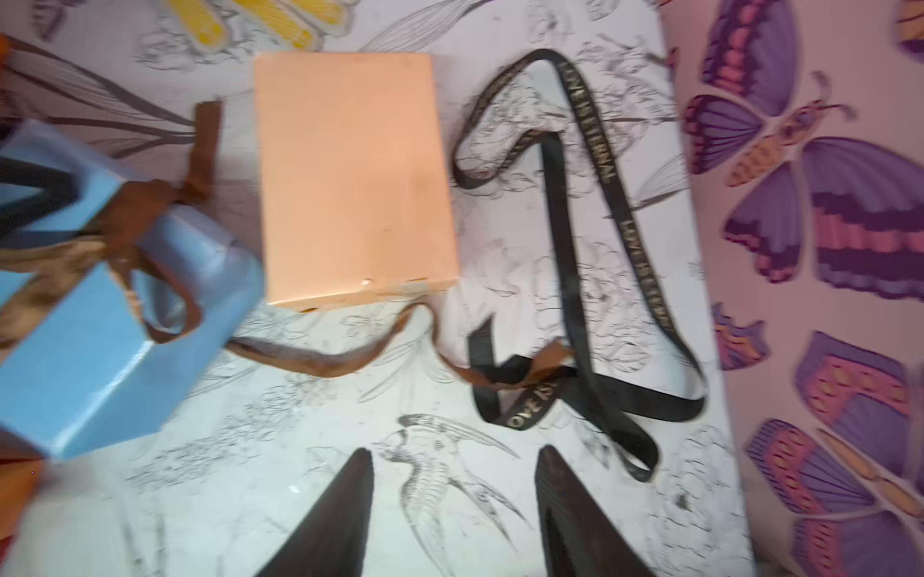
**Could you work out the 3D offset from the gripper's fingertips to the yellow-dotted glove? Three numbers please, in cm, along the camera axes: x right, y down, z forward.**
(-14.0, -27.0, 19.8)

